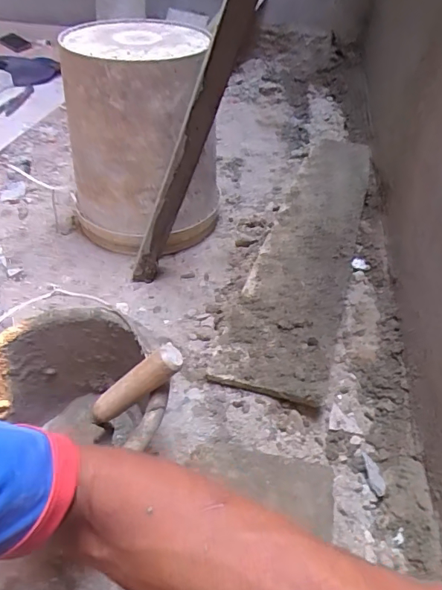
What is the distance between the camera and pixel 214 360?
700 millimetres

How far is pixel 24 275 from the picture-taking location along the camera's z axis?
0.888 metres

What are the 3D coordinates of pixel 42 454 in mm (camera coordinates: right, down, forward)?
(-104, 93, 269)

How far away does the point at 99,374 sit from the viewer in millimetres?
636

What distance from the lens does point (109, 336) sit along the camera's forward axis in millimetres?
592

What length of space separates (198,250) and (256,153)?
443 millimetres

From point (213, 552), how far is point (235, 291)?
0.585m

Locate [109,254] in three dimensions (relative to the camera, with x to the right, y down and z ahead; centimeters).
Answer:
(-22.4, -8.1, 91.8)

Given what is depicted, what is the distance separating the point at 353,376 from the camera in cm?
73.2

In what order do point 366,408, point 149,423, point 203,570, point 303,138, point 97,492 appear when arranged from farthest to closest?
point 303,138 → point 366,408 → point 149,423 → point 97,492 → point 203,570

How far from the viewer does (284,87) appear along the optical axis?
1505mm

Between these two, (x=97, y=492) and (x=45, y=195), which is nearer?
(x=97, y=492)

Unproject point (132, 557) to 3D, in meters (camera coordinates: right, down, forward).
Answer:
(-0.051, 0.152, 0.266)

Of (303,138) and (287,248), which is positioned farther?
(303,138)

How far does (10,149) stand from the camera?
51.23 inches

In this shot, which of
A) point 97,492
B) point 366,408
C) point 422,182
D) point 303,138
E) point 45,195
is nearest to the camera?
point 97,492

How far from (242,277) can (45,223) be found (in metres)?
0.471

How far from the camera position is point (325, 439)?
662 mm

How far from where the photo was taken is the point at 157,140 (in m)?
0.777

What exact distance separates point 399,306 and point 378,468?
0.976ft

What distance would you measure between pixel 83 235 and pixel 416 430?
0.716 metres

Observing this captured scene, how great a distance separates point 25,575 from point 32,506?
13.48 inches

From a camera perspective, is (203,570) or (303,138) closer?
(203,570)
